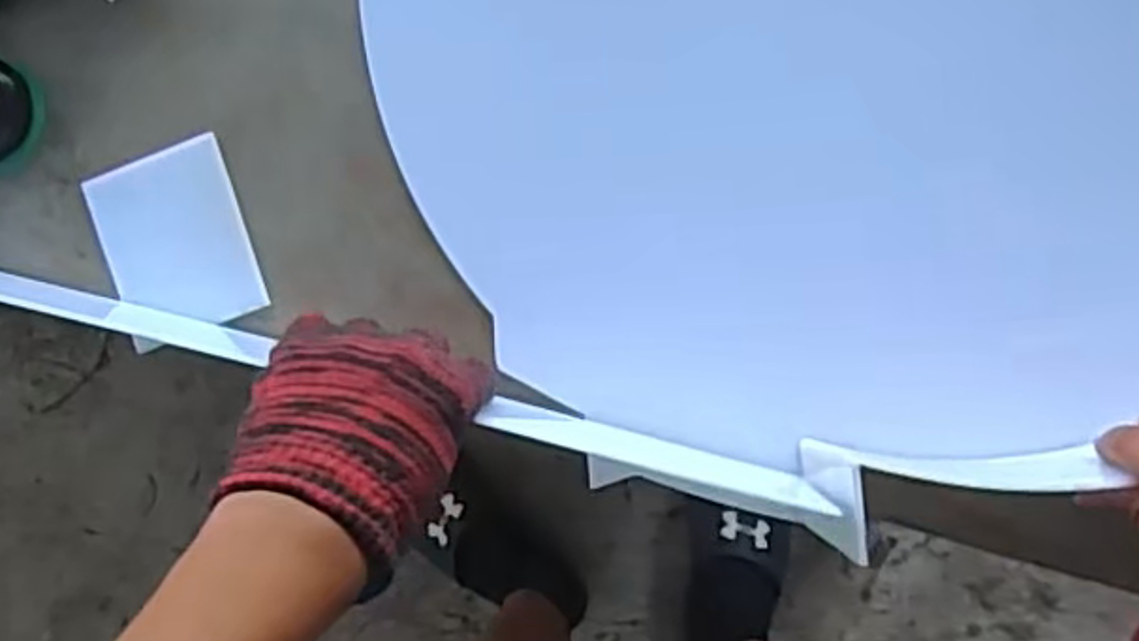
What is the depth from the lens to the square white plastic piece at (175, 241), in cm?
62.4
